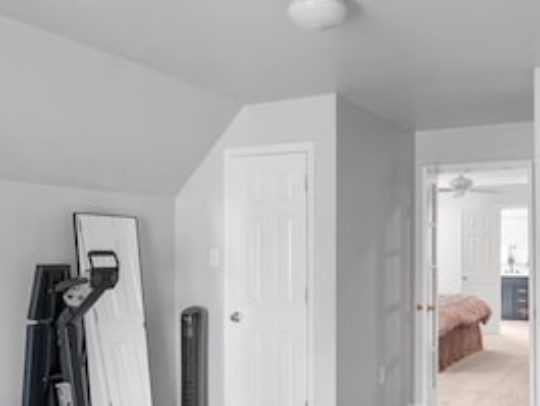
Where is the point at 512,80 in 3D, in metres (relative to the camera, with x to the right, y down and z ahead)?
(1.43, -0.71, 4.15)

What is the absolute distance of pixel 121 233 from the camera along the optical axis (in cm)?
456

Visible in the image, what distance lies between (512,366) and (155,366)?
471 cm

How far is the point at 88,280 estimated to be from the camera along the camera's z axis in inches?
152

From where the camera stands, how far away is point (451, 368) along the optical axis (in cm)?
778

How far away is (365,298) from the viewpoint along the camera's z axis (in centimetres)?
498

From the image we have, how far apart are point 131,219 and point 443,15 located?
244 centimetres

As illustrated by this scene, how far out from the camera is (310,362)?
4.60m

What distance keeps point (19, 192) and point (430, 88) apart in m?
2.51

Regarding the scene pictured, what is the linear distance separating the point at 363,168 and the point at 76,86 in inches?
82.1

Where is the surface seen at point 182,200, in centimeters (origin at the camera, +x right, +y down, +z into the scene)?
(-63, -1, 518)

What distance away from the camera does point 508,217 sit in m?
12.7

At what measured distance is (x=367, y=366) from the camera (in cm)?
499

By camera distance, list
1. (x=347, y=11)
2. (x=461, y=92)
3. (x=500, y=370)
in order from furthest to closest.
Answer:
(x=500, y=370) > (x=461, y=92) > (x=347, y=11)

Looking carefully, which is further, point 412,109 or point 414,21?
point 412,109

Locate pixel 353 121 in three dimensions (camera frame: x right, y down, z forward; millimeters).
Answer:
(578, -551, 4871)

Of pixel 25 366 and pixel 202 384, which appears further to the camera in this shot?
pixel 202 384

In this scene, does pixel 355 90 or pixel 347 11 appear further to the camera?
pixel 355 90

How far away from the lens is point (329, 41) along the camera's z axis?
3.50 meters

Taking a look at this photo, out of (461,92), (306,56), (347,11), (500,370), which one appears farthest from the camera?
(500,370)

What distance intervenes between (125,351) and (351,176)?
1.88m

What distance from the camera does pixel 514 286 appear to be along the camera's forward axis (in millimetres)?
12102

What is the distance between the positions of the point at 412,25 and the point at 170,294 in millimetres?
2740
